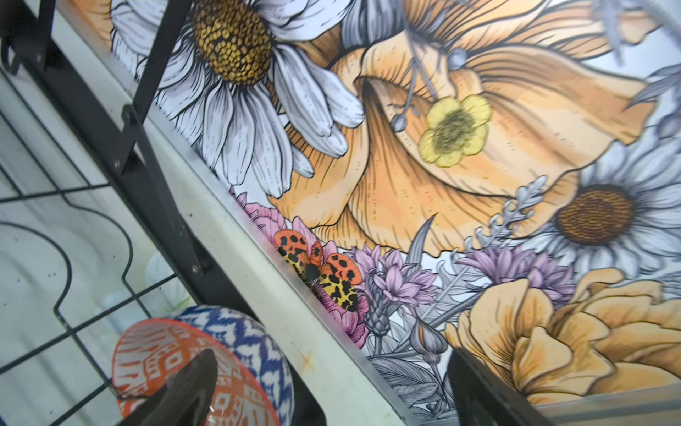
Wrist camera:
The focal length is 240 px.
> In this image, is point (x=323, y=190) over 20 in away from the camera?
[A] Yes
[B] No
[B]
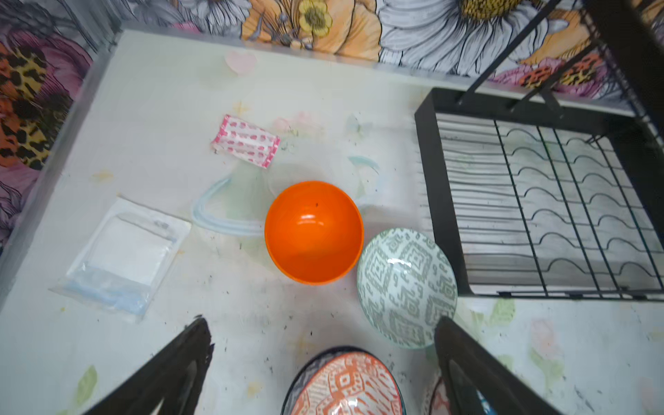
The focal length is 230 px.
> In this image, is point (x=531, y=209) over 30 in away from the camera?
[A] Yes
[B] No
[B]
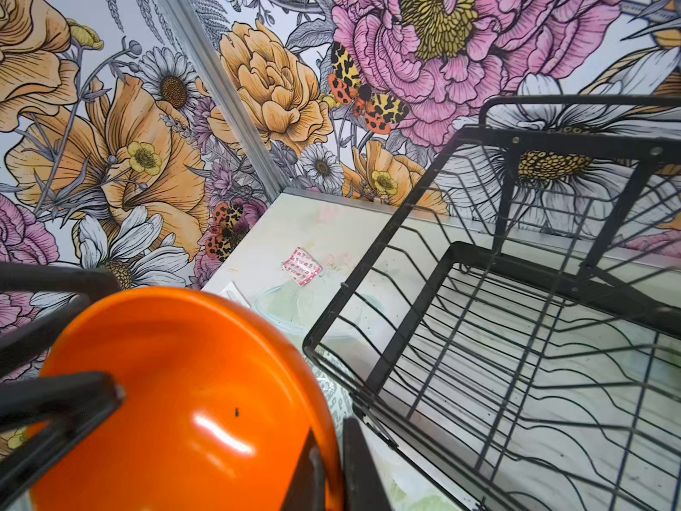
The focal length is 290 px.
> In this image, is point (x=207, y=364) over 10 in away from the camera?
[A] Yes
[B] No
[B]
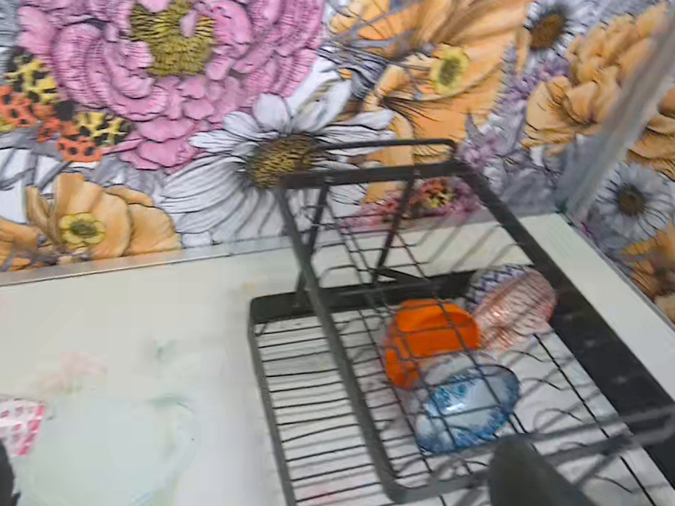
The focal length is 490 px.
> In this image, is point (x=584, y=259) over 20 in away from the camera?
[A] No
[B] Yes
[B]
